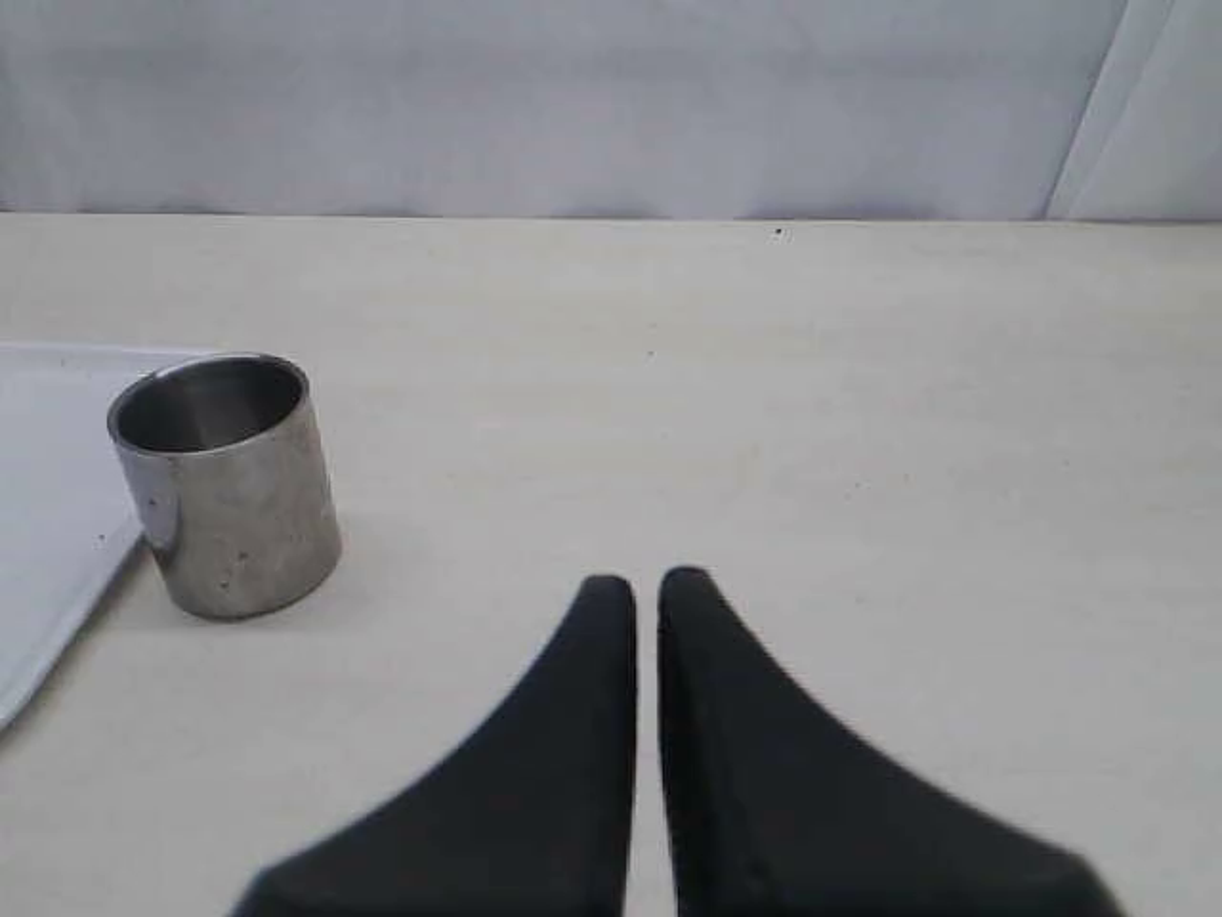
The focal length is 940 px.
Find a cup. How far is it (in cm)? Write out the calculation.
Location: (264, 535)
Edge pixels: (193, 359), (272, 611)
Apparent size = √((272 - 193)² + (611 - 359)²) = 264 px
Actual size ≈ 10.7 cm
Distance = focal length · actual size / apparent size = 940 · 10.7 / 264 = 38.1 cm
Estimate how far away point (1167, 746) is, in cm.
33.7
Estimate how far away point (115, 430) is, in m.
0.339
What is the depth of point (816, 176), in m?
0.697
